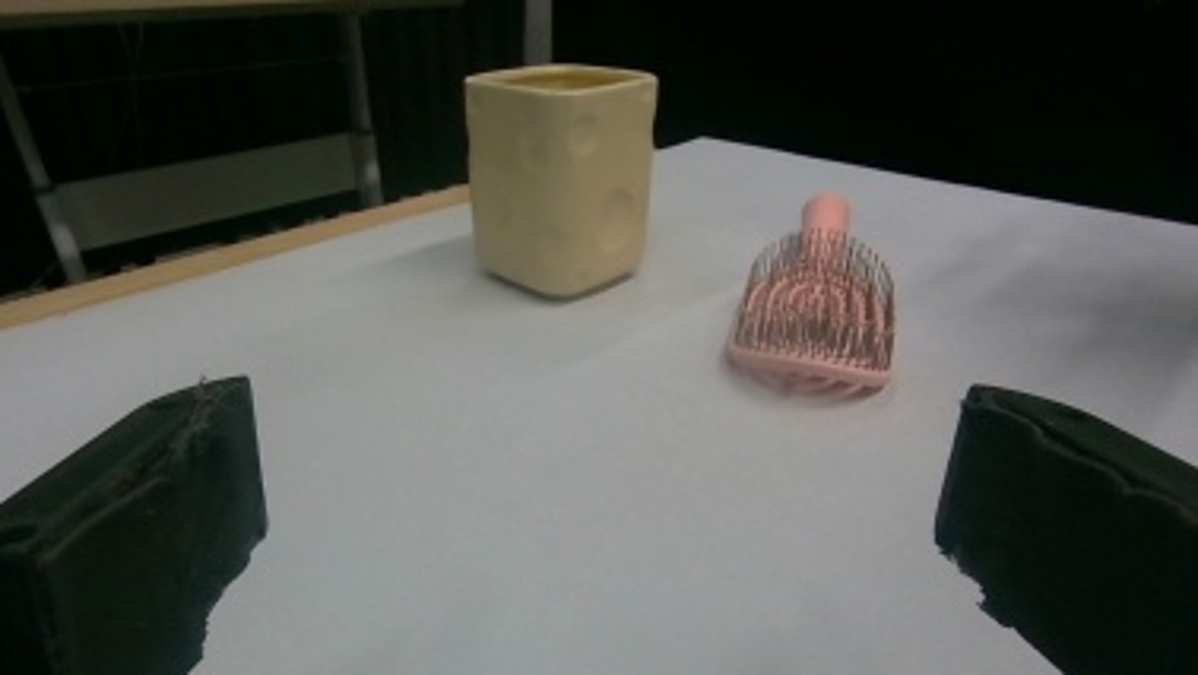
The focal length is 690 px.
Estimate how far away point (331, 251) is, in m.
0.45
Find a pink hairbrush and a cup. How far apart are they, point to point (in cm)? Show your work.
Pink hairbrush: pixel (812, 331), depth ≈ 31.6 cm
Cup: pixel (562, 118), depth ≈ 32.6 cm
Difference across the image ≈ 15.3 cm
Depth difference = 32.6 − 31.6 = 1.0 cm
Straight-line distance = √(difference across the image² + depth difference²) = √(15.3² + 1.0²) = 15.3 cm
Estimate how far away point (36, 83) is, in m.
1.36
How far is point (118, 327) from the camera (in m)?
0.36
